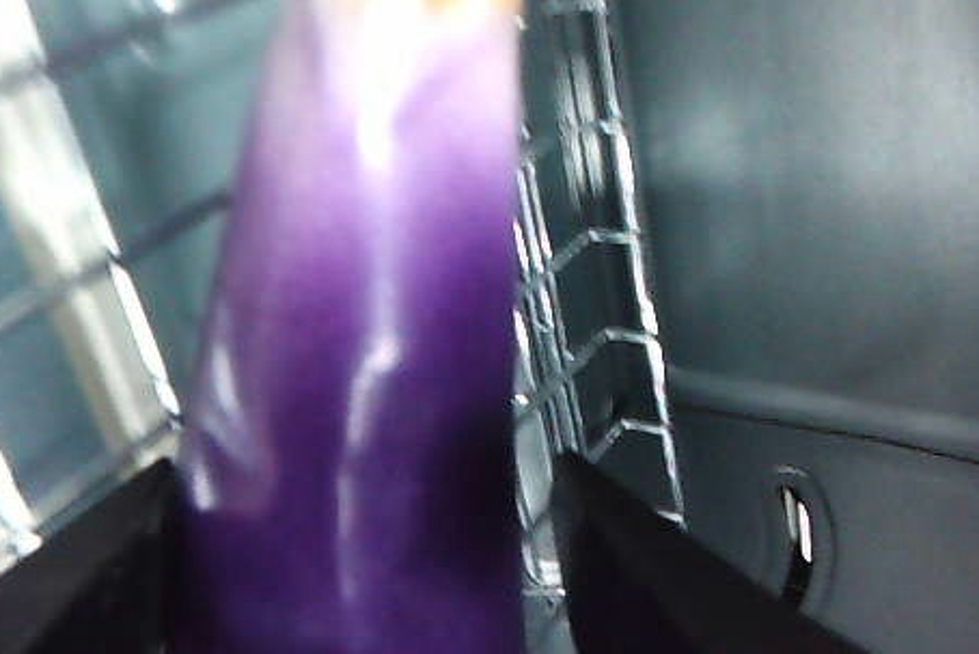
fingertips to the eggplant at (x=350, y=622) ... 1 in
